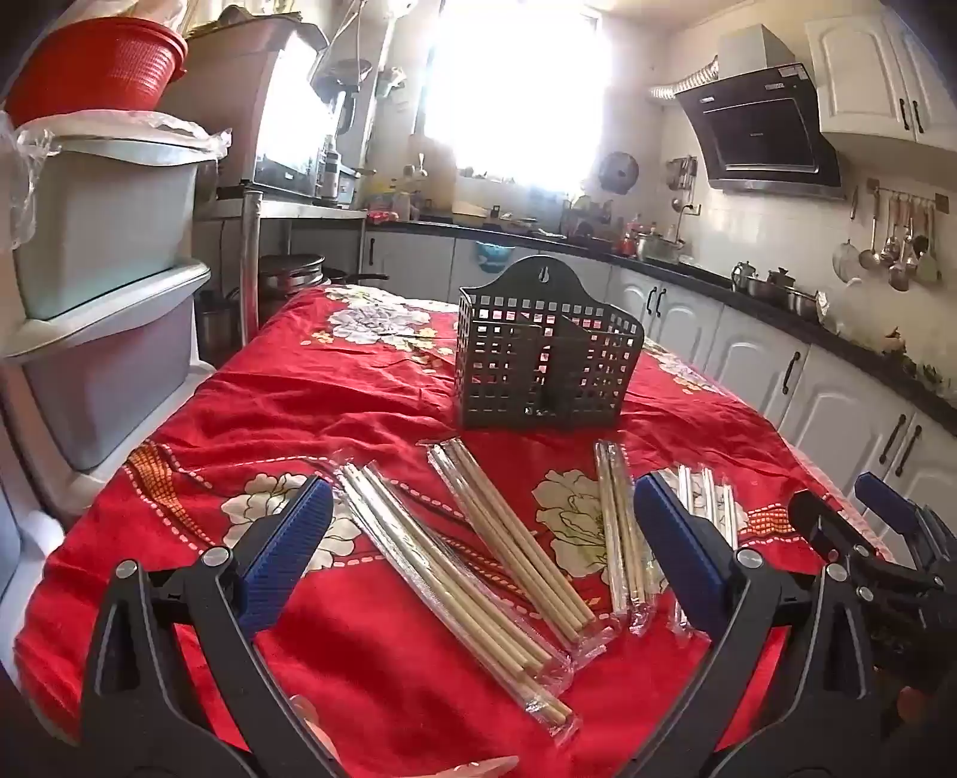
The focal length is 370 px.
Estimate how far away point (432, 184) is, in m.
1.93
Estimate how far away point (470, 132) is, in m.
1.93
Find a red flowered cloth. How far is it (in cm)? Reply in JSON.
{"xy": [350, 371], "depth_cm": 41.0}
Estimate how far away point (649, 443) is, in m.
0.35
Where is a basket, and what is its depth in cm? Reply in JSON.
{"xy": [546, 355], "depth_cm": 33.8}
